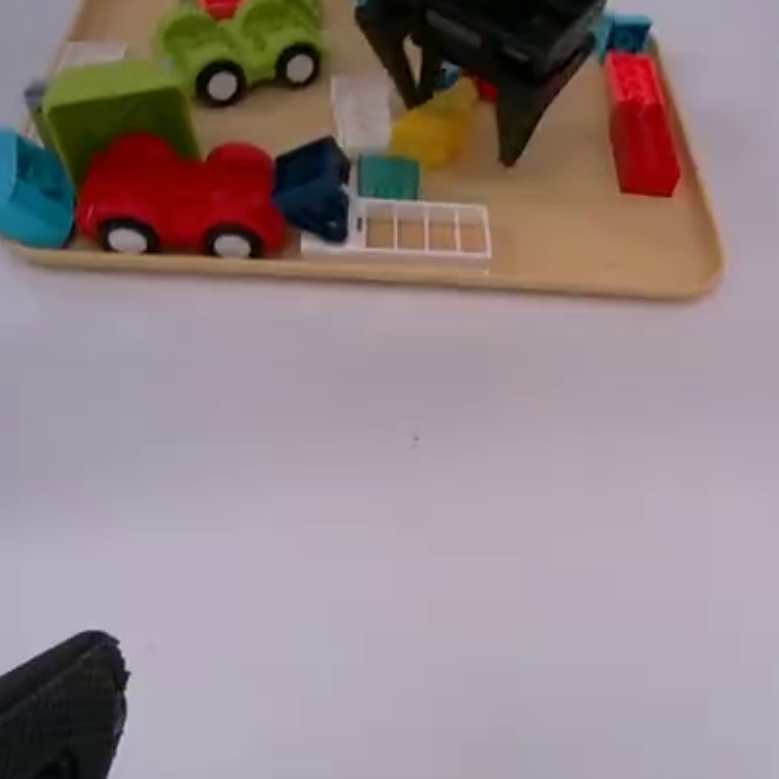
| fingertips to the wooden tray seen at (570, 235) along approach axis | 35.7 centimetres |
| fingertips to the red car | 33.1 centimetres |
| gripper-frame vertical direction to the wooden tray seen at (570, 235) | down |
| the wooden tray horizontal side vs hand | right |
